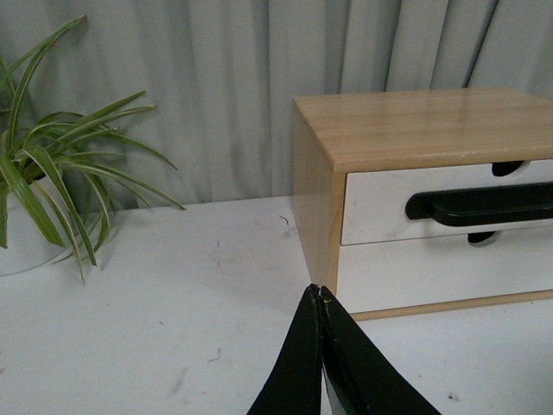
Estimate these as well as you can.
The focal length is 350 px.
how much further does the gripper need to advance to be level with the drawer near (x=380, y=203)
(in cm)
~20.6 centimetres
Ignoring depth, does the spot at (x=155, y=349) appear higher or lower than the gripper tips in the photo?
lower
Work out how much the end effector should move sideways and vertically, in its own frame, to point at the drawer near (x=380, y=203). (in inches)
right: 3.5 inches / down: 3.3 inches
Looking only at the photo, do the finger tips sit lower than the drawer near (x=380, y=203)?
yes
